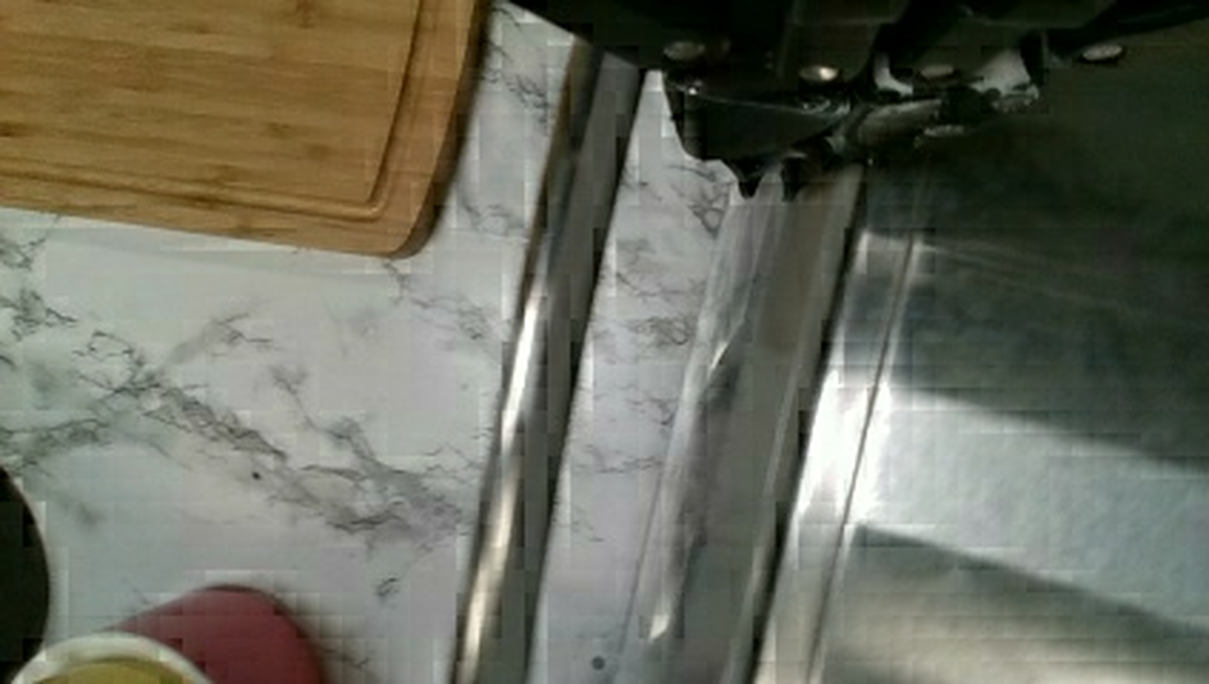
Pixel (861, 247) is 20.5 cm above the work surface.
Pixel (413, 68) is 1.7 cm above the work surface.
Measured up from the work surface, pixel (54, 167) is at 1.8 cm.
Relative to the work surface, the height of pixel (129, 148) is 2.0 cm.
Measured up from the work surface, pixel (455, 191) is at 0.0 cm.
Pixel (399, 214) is 1.9 cm above the work surface.
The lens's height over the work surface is 39.5 cm.
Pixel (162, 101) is 2.0 cm above the work surface.
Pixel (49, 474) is 0.0 cm above the work surface.
